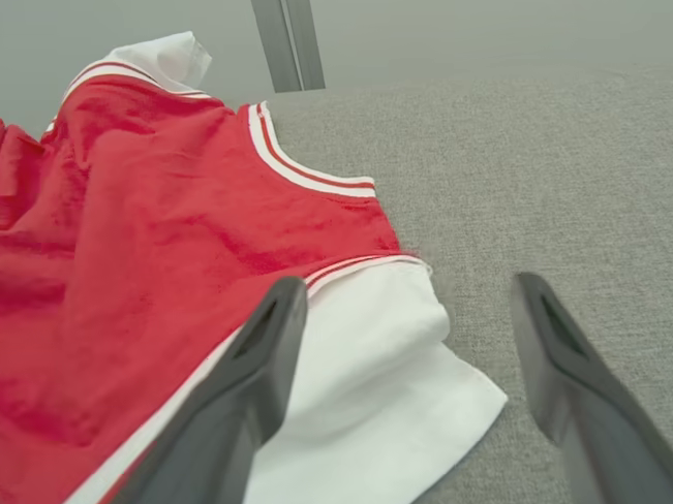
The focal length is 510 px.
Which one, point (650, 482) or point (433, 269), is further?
point (433, 269)

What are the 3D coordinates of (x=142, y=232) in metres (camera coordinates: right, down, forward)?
(-0.094, -0.009, 0.258)

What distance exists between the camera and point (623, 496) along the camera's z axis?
2.38 inches

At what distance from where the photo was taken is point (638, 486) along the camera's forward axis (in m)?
0.06

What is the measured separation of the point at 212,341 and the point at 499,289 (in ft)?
0.39

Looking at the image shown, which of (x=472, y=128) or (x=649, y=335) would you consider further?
(x=472, y=128)

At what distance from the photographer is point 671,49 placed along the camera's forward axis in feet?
2.11

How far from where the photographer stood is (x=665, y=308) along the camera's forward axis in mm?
192

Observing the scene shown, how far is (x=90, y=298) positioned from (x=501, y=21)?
2.054 feet

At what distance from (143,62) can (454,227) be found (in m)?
0.26

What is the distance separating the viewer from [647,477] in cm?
6.1

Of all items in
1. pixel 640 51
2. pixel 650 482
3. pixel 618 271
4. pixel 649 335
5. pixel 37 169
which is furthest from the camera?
pixel 640 51

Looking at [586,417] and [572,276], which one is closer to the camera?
[586,417]

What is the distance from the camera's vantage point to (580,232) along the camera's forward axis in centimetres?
23.1

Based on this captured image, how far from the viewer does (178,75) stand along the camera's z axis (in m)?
0.40

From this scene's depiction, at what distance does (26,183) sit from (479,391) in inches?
11.00

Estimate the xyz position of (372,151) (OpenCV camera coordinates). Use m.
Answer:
(0.023, -0.063, 0.317)

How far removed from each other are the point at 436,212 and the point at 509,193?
4.1cm

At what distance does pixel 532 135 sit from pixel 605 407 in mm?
268

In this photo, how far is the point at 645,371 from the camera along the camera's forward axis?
17.4 centimetres

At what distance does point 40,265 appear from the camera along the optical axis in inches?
9.87

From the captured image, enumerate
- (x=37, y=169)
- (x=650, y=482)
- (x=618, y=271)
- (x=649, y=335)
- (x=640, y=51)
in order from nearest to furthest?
(x=650, y=482) < (x=649, y=335) < (x=618, y=271) < (x=37, y=169) < (x=640, y=51)

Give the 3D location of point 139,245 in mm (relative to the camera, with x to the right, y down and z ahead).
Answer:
(-94, -3, 255)
